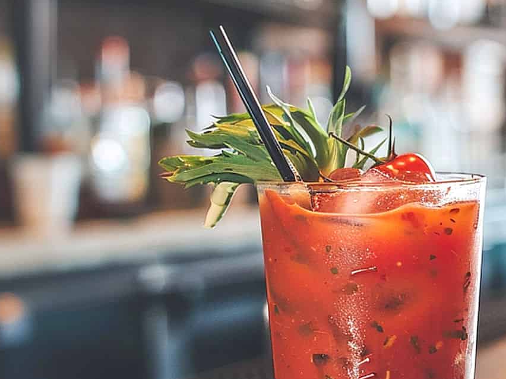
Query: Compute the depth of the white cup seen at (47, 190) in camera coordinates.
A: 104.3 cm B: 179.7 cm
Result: B
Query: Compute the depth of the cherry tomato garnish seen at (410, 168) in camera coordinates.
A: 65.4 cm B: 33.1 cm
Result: A
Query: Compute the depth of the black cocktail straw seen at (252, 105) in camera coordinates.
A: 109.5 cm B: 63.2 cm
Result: B
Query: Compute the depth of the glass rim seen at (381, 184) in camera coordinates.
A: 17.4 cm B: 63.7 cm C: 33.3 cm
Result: B
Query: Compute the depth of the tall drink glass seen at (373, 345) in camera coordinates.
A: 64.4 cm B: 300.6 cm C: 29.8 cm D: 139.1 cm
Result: A
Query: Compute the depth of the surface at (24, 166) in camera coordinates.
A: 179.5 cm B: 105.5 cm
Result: A
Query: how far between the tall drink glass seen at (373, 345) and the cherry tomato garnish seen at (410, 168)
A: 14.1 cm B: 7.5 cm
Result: B
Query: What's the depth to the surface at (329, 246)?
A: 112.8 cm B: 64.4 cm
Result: B
